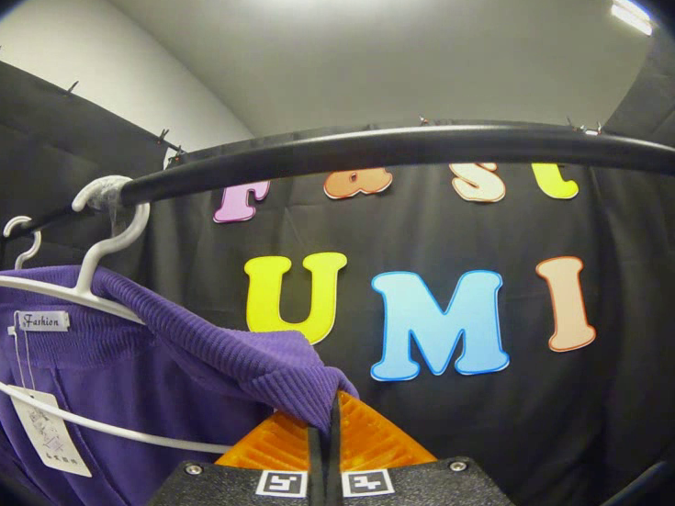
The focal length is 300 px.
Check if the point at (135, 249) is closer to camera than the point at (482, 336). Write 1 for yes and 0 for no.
0

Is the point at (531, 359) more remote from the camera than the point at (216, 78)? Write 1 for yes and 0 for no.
0

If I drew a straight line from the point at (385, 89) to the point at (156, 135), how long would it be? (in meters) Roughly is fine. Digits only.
1.9

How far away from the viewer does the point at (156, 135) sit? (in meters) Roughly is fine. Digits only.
1.2

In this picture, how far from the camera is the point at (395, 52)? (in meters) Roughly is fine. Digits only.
1.7

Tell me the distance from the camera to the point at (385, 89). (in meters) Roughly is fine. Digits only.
2.1

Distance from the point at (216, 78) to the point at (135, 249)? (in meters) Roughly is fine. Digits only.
1.9

